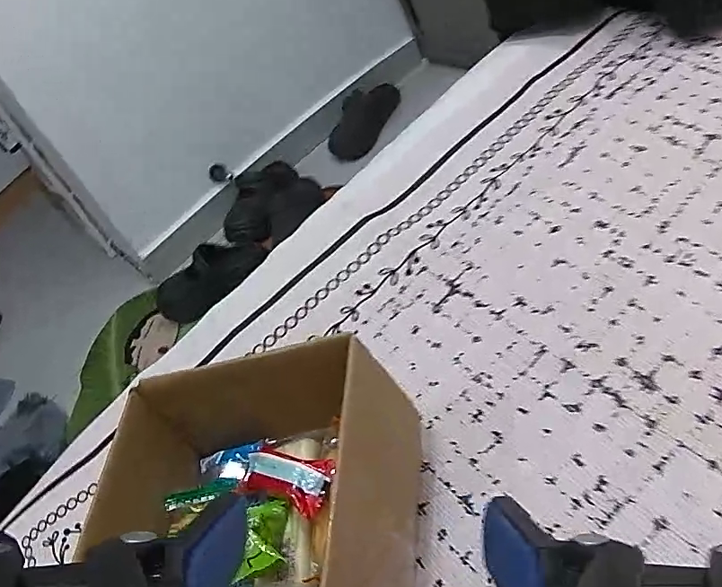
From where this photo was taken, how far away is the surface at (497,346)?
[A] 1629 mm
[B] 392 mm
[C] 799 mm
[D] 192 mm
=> B
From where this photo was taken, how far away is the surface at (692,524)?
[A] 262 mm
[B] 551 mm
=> A
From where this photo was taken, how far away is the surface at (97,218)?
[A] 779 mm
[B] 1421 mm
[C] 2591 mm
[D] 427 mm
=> B
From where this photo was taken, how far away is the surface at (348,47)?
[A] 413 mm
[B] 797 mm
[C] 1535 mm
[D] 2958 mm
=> C
